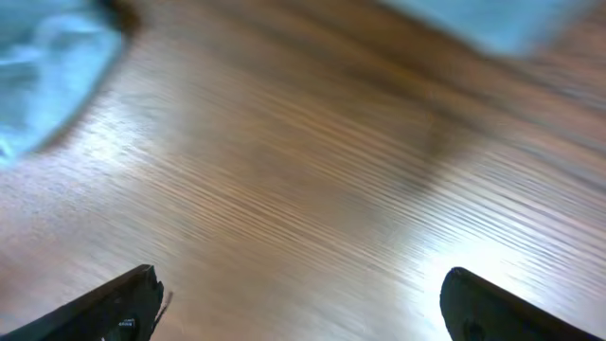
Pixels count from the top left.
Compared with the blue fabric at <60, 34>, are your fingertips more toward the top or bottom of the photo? The fingertips are closer to the bottom edge than the blue fabric at <60, 34>.
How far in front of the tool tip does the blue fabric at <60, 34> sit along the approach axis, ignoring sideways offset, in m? Looks like 0.064 m.
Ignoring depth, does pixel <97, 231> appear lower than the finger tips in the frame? No.
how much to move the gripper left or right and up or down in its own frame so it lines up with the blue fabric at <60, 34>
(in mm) It's 99 mm to the left and 70 mm up.
